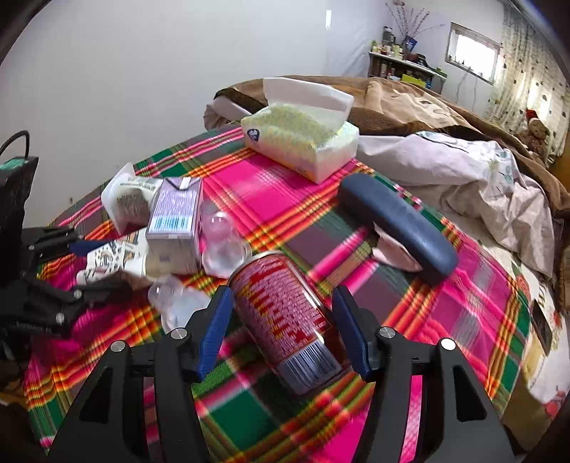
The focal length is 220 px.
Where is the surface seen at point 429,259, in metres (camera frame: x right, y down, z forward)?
(0.128, 0.018, 0.156)

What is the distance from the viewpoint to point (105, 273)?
0.124 m

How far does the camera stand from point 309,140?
22.1 cm

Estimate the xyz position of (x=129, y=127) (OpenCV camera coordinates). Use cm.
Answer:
(-82.0, -60.3, 88.3)

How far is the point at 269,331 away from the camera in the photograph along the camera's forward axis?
0.105 m

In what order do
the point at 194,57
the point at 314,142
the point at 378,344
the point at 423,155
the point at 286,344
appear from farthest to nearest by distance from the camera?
1. the point at 194,57
2. the point at 423,155
3. the point at 314,142
4. the point at 286,344
5. the point at 378,344

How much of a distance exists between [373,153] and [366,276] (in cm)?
26.4

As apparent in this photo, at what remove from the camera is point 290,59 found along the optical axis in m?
1.152

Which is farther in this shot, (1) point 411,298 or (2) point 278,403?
(1) point 411,298

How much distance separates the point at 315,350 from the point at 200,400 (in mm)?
94

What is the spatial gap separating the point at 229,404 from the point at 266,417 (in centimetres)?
2.6

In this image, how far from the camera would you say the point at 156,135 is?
1.028m

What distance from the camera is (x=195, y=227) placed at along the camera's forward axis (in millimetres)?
144

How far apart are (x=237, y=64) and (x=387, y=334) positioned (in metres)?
1.456

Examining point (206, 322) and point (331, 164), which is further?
point (331, 164)

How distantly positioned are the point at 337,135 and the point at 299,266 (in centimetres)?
15.8

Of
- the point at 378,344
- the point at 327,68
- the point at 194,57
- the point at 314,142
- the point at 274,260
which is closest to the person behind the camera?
the point at 378,344

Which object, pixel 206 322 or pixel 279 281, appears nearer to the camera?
pixel 206 322

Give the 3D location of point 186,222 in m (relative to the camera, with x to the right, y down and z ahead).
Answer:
(-0.065, -0.011, 0.144)

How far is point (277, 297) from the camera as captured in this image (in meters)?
0.108

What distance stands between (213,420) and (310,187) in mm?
241

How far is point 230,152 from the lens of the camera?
298 millimetres

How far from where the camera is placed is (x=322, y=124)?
225 millimetres
